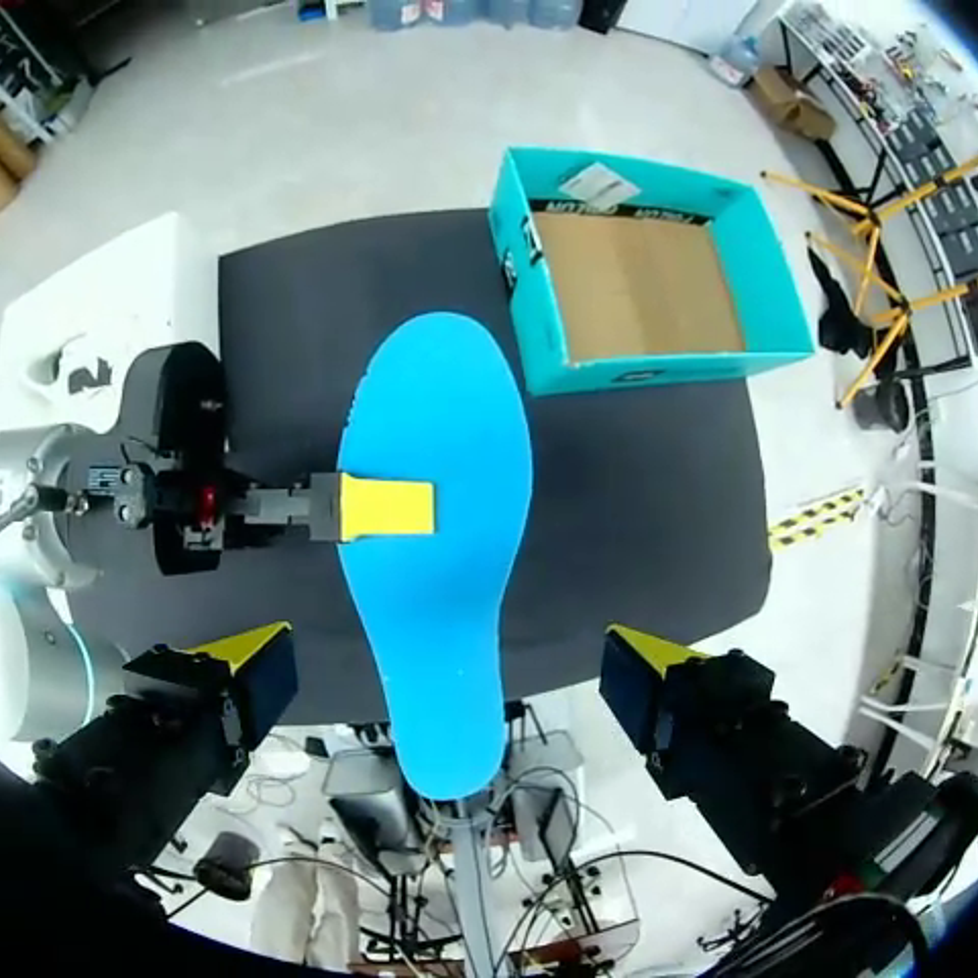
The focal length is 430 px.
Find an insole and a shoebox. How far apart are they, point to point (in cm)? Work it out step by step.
Insole: at (437, 416), depth ≈ 19.5 cm
Shoebox: at (644, 269), depth ≈ 55.4 cm
Difference in the image plane ≈ 41.8 cm
Depth difference = 55.4 - 19.5 = 35.9 cm
Distance = sqrt(difference in the image plane^2 + depth difference^2) = sqrt(41.8^2 + 35.9^2) = 55.1 cm
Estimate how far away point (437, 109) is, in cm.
129.9
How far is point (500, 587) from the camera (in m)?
0.191
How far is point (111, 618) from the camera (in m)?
0.512
